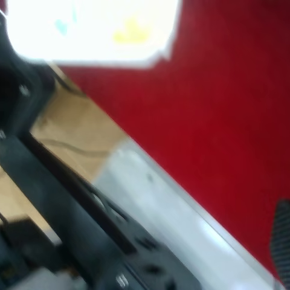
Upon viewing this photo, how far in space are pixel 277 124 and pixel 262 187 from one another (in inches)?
2.51

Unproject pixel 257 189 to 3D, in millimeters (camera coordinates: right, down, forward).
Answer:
(113, 44, 372)

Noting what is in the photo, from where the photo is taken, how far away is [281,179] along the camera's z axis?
35.8 cm

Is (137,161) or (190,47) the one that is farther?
(137,161)

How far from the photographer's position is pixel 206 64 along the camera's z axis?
1.274 ft

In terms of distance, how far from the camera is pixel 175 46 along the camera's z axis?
15.95 inches

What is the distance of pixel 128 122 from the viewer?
0.452 m

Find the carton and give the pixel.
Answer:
[90,31]

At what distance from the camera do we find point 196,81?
1.301ft

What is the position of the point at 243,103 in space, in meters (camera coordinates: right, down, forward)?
(0.098, -0.041, 0.372)

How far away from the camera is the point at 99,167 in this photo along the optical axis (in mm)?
749

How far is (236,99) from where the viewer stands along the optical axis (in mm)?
375

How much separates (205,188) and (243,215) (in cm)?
4.9

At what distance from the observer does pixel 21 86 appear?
473 mm

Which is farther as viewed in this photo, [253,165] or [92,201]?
[92,201]

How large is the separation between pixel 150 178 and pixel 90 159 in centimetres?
18.3

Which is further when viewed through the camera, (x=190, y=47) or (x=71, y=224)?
(x=71, y=224)

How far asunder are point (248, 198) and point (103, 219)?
0.625 feet
